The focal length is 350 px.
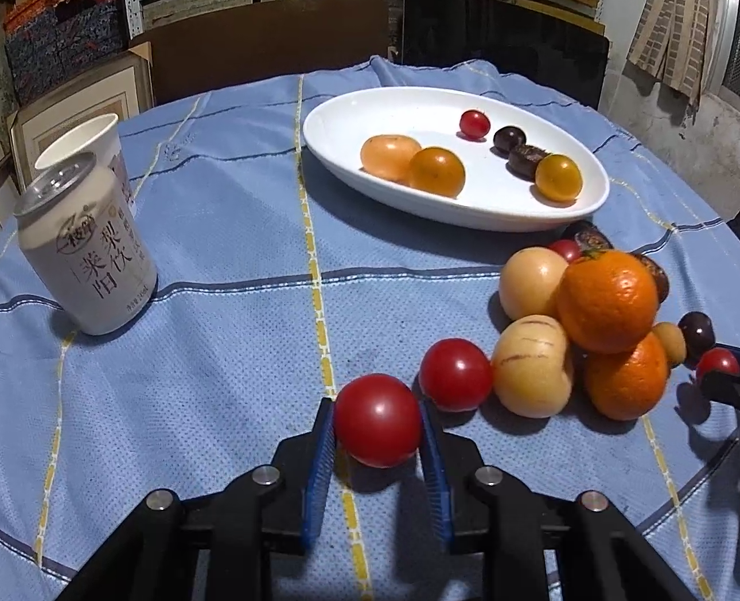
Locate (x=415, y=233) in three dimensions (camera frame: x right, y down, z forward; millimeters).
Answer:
(29, -43, 219)

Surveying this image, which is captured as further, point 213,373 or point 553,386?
point 213,373

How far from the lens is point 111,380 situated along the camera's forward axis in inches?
5.69

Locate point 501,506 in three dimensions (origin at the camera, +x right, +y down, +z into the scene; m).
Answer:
(0.029, 0.044, 0.063)

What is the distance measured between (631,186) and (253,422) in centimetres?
38.6

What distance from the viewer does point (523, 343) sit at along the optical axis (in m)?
0.125

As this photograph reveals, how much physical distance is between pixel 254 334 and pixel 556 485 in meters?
0.158

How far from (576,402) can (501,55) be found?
1383mm

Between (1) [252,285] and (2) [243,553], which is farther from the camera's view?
(1) [252,285]

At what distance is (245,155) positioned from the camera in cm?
29.4

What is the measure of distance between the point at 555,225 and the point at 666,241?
15.2 cm

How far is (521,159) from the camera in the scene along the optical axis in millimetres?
257

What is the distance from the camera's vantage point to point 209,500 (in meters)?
0.067

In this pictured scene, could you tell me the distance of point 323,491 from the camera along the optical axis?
3.37 inches

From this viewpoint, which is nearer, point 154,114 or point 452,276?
point 452,276

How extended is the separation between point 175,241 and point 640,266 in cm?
26.2

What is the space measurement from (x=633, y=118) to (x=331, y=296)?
178.9cm

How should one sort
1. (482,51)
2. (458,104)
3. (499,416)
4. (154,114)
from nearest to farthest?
(499,416) → (458,104) → (154,114) → (482,51)

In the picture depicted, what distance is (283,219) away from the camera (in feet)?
0.733

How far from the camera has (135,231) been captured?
6.27 inches

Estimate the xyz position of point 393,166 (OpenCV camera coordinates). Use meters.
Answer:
(0.016, -0.091, 0.226)

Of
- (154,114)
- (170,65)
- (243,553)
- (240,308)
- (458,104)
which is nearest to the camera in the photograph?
(243,553)

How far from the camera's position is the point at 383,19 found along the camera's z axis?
37.65 inches
